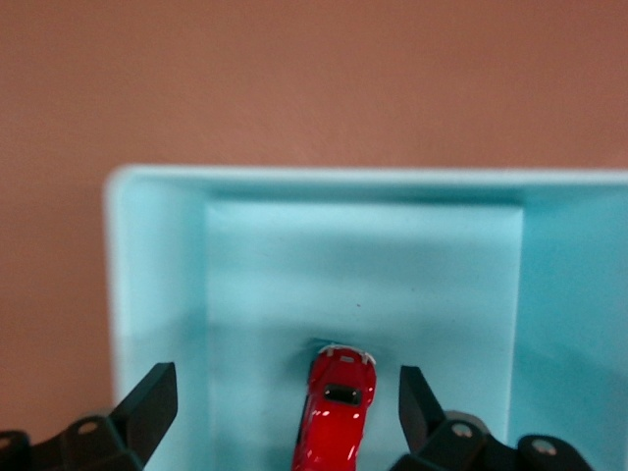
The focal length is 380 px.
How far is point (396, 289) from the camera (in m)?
0.26
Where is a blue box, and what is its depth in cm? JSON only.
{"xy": [483, 279], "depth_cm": 25.8}
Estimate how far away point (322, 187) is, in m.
0.22
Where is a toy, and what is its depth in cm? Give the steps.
Position in the image: (340, 383)
Edges: (304, 405), (365, 417)
Size in pixels = sqrt((365 - 304)^2 + (417 - 405)^2) = 62 px
True size ≈ 3.7 cm
Distance from the camera = focal length * true size / size in pixels = 380 * 3.7 / 62 = 22.7 cm
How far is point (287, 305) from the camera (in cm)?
26.6
